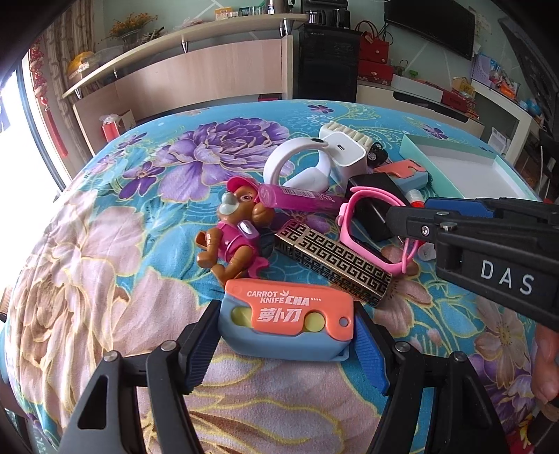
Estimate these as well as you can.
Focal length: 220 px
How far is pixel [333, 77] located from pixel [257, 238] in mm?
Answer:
Best guess: 1288 mm.
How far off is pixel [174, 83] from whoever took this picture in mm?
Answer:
Around 973 mm.
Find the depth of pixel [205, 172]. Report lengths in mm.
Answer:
About 213 mm.
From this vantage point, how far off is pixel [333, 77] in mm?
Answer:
Looks like 923 mm.
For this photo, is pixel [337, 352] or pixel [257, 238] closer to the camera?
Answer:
Pixel [337, 352], by the look of it.
